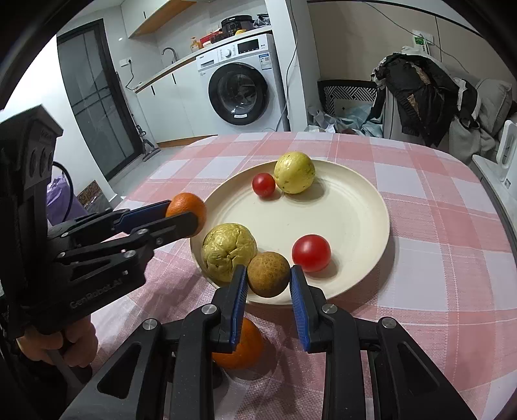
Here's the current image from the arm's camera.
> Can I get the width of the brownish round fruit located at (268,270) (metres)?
0.024 m
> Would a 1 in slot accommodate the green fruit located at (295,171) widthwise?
no
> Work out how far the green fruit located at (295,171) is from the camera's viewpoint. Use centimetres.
20.6 cm
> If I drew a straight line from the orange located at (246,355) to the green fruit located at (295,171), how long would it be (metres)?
0.177 m
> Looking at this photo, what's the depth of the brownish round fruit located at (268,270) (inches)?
4.1 in
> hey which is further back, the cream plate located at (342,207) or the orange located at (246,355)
the cream plate
